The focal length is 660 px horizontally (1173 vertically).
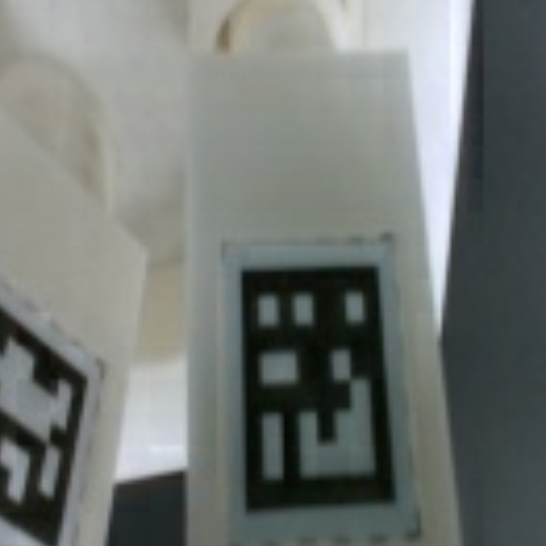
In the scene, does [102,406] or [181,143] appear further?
[181,143]

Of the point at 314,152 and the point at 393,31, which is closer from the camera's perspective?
the point at 314,152

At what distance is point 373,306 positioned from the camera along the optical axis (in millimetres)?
82

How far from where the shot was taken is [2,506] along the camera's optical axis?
107 mm

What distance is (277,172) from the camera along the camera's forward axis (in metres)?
0.087

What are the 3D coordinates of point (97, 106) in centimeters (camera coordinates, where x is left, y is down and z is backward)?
(4.0, -2.1, -15.2)

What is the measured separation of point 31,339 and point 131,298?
0.075 ft

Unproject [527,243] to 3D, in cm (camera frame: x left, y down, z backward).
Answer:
(-7.6, -0.5, -19.5)

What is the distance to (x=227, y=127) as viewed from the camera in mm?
89

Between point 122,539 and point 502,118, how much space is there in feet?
0.494

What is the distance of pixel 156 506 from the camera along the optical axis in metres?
0.230

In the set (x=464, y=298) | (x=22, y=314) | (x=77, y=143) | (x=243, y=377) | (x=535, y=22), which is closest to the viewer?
(x=243, y=377)

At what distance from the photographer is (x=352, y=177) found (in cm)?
8.7

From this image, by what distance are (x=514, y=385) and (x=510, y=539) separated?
0.179ft

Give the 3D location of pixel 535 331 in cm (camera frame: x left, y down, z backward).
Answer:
(-8.5, 1.1, -21.0)

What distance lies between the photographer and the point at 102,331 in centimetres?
12.8

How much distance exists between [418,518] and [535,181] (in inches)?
5.05

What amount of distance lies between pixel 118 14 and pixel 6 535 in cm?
6.8

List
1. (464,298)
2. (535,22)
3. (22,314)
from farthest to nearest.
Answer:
(464,298) → (535,22) → (22,314)

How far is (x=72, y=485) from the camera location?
0.117m

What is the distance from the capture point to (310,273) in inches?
3.27

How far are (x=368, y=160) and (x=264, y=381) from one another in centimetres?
2.3

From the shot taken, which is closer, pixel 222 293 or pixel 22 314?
pixel 222 293
